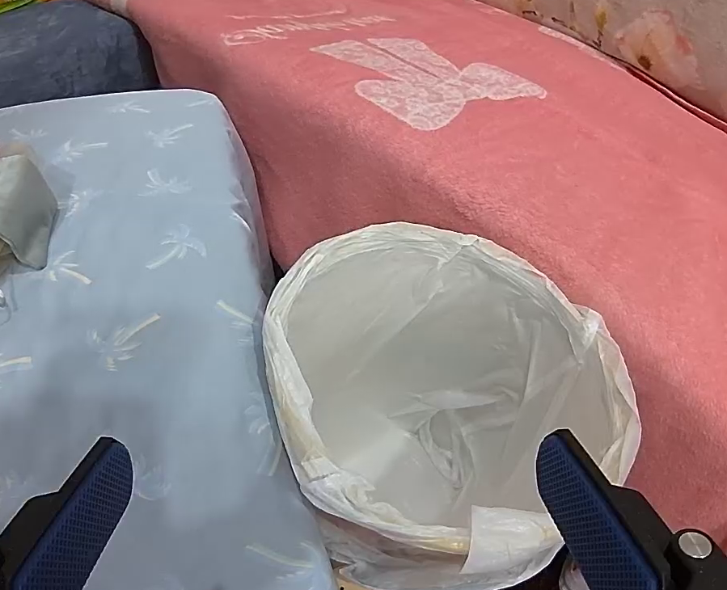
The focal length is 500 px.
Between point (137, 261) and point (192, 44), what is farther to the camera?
point (192, 44)

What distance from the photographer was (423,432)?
1.740ft

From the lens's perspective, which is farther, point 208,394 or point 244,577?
point 208,394

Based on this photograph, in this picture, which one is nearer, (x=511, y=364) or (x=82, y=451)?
(x=82, y=451)

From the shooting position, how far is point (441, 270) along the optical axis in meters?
0.41

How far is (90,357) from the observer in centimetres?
27.9

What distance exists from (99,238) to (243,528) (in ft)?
0.82

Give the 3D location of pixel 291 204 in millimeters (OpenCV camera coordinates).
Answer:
(-82, -104, 566)

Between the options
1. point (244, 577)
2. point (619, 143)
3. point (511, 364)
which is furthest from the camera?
point (619, 143)

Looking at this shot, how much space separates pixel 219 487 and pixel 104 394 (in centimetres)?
9.1

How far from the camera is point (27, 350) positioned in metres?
0.27

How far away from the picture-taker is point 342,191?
49.8 centimetres

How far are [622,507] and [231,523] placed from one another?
8.07 inches

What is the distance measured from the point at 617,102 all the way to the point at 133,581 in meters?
0.80

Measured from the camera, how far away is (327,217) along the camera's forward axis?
1.723 feet

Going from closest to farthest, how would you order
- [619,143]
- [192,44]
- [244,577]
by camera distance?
[244,577], [619,143], [192,44]

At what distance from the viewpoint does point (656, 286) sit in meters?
0.37

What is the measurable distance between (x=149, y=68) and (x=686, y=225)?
875mm

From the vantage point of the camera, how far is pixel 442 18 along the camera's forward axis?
2.541 ft

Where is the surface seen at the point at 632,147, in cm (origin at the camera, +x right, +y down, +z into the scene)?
(34.0, -18.6, 54.6)

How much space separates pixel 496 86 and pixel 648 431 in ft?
1.47

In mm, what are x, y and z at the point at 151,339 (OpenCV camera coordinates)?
(-134, 28, 298)

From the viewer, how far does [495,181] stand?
0.42 meters
